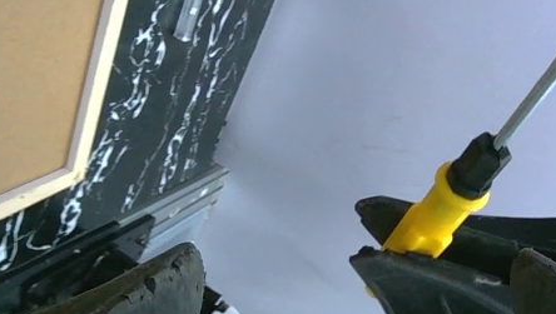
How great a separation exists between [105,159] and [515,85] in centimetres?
49.5

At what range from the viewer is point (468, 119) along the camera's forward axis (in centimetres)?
70.6

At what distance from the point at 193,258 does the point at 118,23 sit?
0.301 metres

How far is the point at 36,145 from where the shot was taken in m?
0.410

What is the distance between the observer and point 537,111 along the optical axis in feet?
2.195

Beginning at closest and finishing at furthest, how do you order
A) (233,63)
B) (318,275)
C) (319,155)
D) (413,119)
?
(233,63) → (413,119) → (319,155) → (318,275)

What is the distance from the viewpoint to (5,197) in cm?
40.3

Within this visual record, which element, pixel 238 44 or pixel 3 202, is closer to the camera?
pixel 3 202

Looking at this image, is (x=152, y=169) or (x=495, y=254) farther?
(x=152, y=169)

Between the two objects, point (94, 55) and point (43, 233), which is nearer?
point (94, 55)

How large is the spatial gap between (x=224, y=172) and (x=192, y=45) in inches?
12.79

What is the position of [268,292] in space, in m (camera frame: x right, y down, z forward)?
(-0.013, 0.224, 0.900)

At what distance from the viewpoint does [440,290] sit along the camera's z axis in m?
0.197

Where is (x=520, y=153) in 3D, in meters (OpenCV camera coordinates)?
(0.326, -0.006, 0.690)

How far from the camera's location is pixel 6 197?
403 millimetres

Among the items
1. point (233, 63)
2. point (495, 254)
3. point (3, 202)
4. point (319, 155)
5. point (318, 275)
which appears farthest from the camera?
point (318, 275)

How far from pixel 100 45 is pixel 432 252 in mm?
299

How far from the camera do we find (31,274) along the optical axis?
522 millimetres

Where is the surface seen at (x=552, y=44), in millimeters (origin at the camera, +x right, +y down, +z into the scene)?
(345, -143, 642)

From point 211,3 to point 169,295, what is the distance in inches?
18.25

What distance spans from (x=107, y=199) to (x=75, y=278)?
87mm

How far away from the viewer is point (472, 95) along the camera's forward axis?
2.284 ft

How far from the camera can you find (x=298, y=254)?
86.0cm
